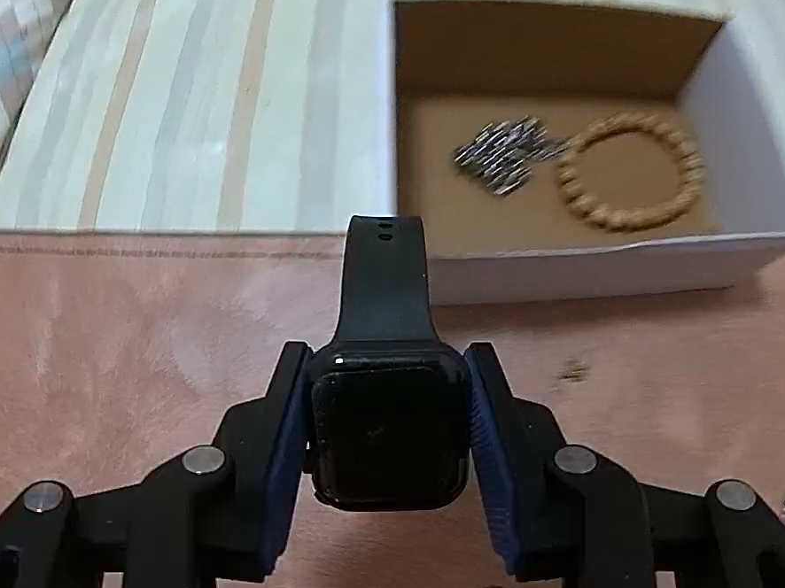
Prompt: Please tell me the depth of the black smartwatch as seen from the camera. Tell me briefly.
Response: From the viewpoint of this photo, the black smartwatch is 10.2cm away.

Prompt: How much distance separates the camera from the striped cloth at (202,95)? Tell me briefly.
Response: The depth of the striped cloth at (202,95) is 29.1cm.

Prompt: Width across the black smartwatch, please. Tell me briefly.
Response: The real-world width of the black smartwatch is close to 3.0cm.

